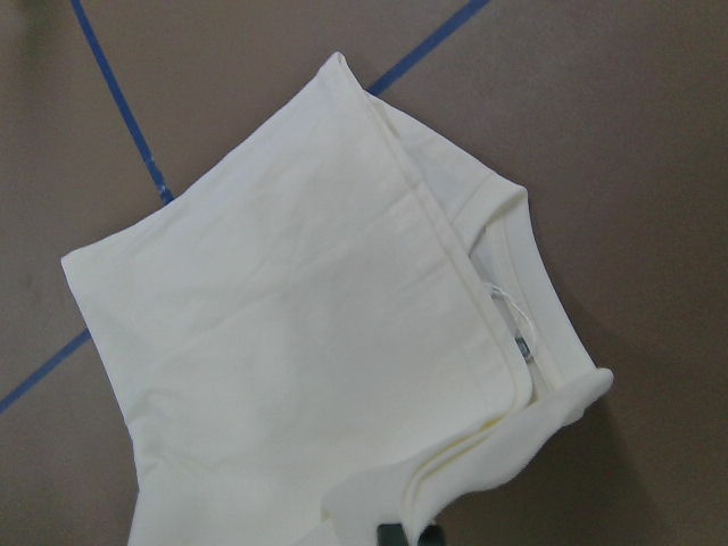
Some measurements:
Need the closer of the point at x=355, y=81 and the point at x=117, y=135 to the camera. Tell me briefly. It looks like the point at x=355, y=81 is nearer.
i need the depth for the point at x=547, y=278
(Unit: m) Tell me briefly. About 0.312 m.
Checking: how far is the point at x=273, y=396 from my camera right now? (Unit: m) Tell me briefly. The point at x=273, y=396 sits about 0.373 m away.
